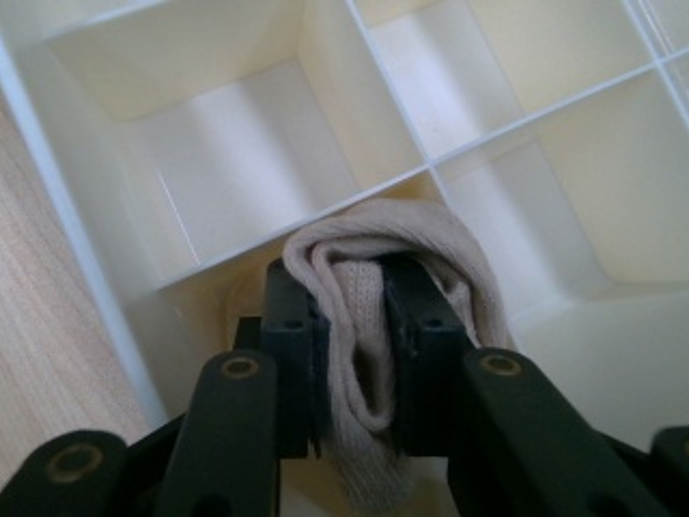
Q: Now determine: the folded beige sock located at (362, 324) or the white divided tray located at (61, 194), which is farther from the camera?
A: the folded beige sock
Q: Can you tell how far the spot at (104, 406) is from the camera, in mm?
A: 131 mm
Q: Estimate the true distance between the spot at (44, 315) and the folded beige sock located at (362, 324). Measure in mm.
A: 103 mm
